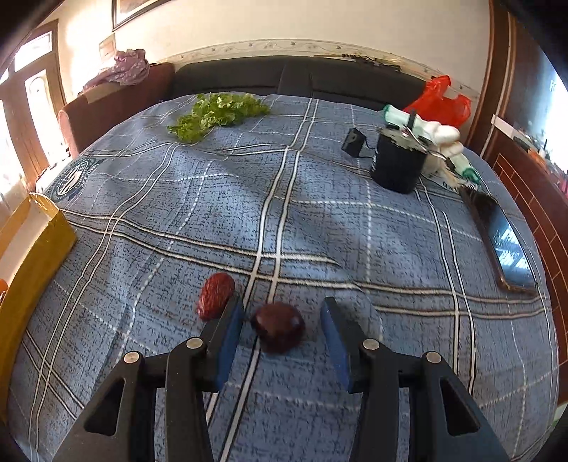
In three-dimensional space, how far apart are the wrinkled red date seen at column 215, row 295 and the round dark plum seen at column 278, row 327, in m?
0.039 metres.

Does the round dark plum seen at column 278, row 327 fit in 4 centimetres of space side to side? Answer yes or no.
Yes.

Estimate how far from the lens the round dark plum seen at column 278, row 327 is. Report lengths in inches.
4.0 inches.

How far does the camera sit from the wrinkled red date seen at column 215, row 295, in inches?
4.5 inches.

